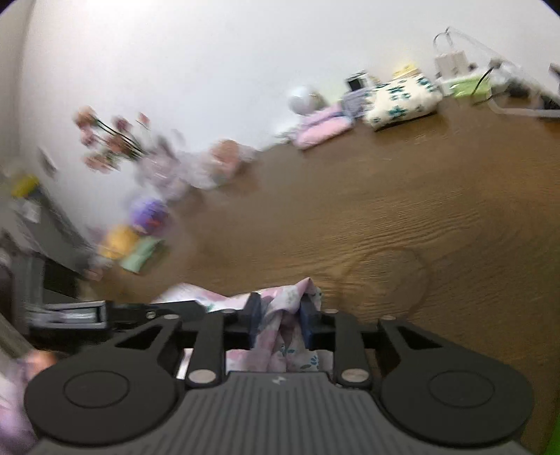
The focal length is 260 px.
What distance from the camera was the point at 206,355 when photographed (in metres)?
0.065

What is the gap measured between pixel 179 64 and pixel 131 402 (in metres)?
0.948

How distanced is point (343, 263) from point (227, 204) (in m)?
0.367

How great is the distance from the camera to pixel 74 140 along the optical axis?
1.222 m

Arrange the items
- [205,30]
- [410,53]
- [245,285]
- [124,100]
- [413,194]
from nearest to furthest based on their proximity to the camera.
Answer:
[413,194] → [245,285] → [410,53] → [205,30] → [124,100]

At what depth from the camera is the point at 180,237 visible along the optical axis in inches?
21.77

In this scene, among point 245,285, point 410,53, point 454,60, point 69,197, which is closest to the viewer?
point 245,285

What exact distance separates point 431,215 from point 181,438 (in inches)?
9.24

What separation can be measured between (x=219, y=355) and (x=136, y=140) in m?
1.100

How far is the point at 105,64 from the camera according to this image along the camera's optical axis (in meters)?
0.749

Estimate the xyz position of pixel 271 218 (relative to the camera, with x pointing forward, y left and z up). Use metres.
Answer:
(0.371, 0.014, 0.031)

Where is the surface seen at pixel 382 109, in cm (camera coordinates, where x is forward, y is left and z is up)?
(38.8, -17.2, 22.7)

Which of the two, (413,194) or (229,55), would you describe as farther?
(229,55)

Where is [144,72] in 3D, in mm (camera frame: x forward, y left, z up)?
(739, 521, 637)

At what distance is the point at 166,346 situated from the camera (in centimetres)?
6.9

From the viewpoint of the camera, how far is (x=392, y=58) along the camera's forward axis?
0.479 metres

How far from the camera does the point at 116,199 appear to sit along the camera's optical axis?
1.445 meters

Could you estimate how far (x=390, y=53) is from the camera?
1.550ft

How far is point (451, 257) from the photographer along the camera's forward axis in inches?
6.40

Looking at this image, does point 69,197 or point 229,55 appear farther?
point 69,197

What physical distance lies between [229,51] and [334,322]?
80.0cm

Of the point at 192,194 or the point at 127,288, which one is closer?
the point at 127,288

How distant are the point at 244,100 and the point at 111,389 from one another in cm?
82.1
